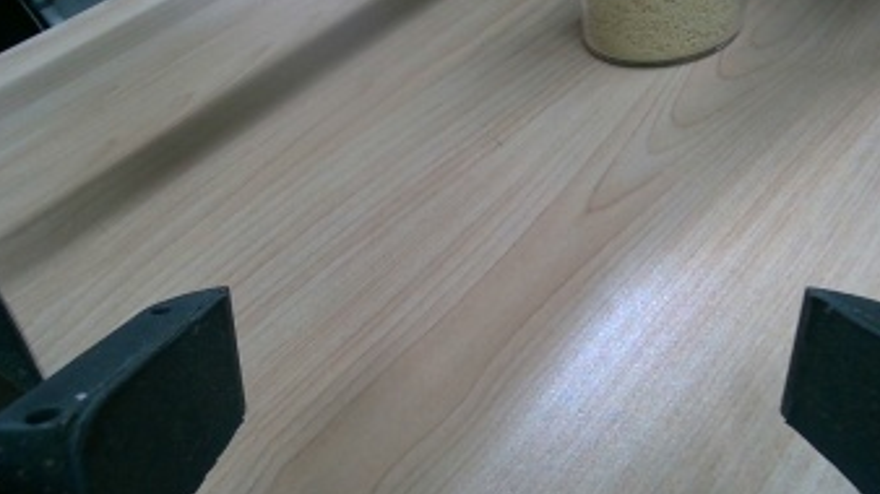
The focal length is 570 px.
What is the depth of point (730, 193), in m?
0.155
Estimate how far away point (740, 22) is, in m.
0.202
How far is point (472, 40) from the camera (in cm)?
24.6
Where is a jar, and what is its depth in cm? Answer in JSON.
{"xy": [662, 11], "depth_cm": 18.6}
